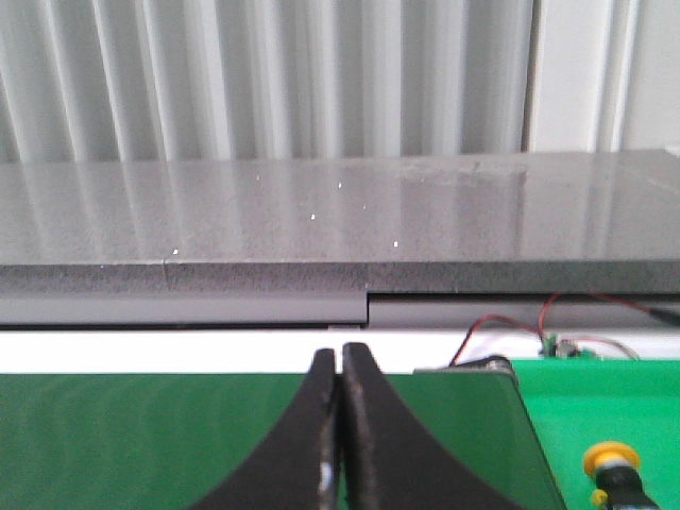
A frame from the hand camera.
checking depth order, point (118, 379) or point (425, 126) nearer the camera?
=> point (118, 379)
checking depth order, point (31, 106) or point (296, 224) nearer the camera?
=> point (296, 224)
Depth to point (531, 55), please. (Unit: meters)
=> 1.01 metres
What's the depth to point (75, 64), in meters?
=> 1.07 metres
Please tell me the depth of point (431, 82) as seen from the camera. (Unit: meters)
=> 1.02 metres
